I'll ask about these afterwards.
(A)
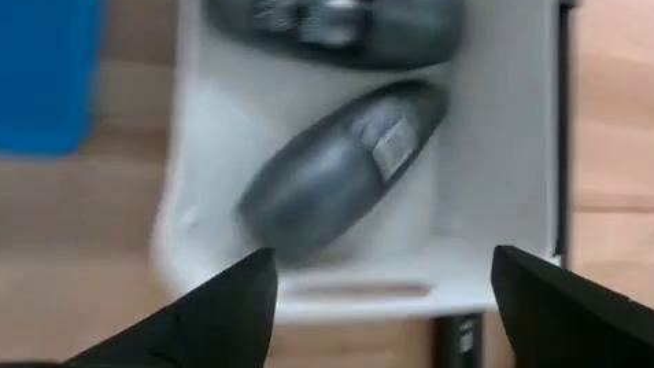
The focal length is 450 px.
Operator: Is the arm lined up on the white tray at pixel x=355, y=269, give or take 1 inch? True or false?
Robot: false
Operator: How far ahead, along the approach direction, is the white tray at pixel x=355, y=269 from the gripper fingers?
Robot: approximately 3.6 inches
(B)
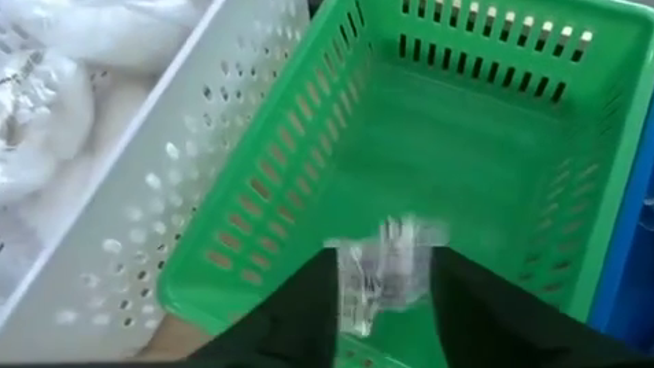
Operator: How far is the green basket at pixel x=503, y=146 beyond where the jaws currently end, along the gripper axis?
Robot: approximately 3.5 inches
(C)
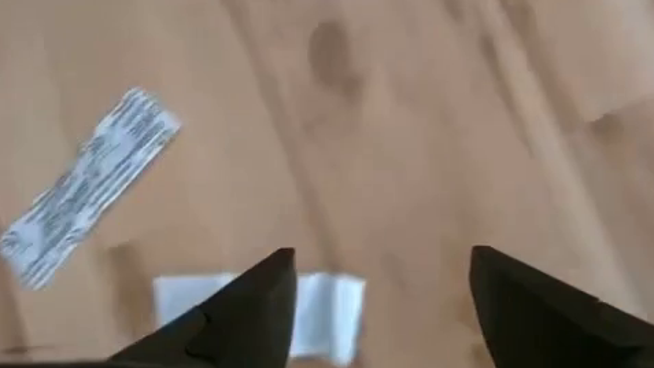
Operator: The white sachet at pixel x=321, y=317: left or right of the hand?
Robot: left
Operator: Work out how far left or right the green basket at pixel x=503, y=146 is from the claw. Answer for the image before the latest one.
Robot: right: 2.2 inches
